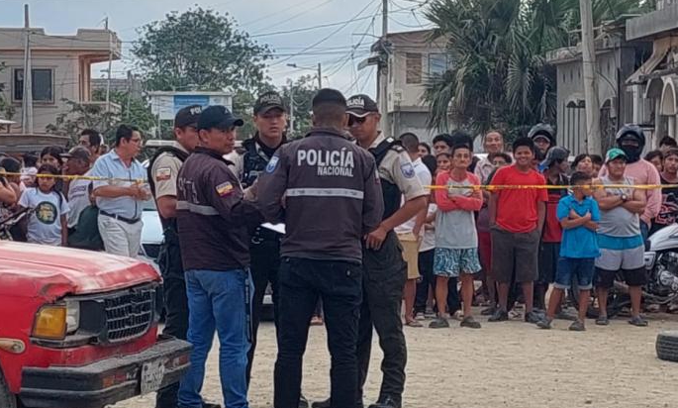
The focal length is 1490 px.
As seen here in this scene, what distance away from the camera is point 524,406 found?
33.5 ft

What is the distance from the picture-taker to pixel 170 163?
925cm

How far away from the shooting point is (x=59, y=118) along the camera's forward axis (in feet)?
206

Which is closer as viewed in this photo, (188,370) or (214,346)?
(188,370)

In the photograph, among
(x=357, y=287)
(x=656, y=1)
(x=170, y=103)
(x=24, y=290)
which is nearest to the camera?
(x=24, y=290)

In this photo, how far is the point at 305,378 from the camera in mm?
11344

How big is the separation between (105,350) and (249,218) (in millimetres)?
1327

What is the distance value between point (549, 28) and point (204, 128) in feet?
99.8

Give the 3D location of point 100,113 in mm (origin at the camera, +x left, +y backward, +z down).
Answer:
(9872, -61336, -3754)

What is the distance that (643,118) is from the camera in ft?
101

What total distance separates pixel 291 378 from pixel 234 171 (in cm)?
132

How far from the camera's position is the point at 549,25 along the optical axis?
3846cm

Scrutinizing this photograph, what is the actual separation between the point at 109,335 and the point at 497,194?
321 inches

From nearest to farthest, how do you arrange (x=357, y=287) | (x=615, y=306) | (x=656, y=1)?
1. (x=357, y=287)
2. (x=615, y=306)
3. (x=656, y=1)

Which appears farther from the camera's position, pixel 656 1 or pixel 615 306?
pixel 656 1

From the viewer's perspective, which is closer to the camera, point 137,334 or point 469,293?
point 137,334

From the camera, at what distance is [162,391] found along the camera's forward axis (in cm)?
947

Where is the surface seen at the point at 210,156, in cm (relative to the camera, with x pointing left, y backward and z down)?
(76, -879, -28)

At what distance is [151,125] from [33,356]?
60067 mm

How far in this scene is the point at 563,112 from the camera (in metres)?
36.9

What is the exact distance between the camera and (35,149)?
28.7 meters

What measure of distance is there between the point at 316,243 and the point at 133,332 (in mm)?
1143

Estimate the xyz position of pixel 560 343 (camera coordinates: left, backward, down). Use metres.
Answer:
(-2.07, -14.00, 1.30)
